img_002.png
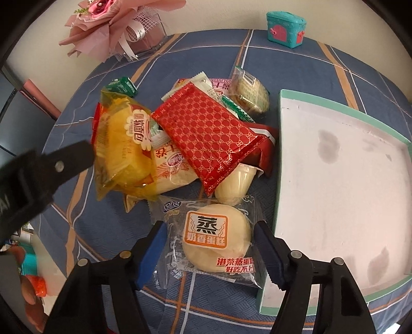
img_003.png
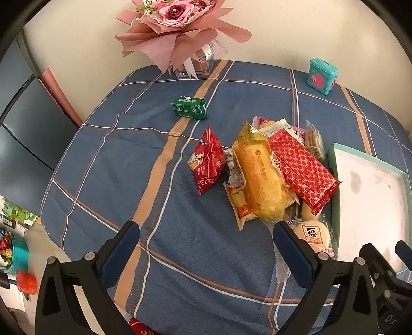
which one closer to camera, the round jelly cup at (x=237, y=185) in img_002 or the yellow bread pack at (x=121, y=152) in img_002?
The yellow bread pack.
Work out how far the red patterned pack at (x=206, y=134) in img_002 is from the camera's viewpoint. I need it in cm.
12.5 centimetres.
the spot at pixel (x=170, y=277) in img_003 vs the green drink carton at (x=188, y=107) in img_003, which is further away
The green drink carton at (x=188, y=107) in img_003.
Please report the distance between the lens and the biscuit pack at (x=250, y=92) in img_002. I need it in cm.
15.3 centimetres.
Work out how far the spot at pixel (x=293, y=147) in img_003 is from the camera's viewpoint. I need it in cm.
19.4 centimetres.
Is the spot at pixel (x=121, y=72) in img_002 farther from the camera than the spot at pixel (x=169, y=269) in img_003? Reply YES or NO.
YES.
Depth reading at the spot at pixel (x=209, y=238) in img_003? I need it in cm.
20.4 centimetres.
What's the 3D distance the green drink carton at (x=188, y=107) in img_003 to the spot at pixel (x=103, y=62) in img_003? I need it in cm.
72.9 centimetres.
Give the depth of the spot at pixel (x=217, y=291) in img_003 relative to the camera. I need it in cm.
16.7 centimetres.
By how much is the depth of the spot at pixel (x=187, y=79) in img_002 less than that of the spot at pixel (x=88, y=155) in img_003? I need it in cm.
14.7 centimetres.
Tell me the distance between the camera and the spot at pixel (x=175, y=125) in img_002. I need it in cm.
14.3 centimetres.
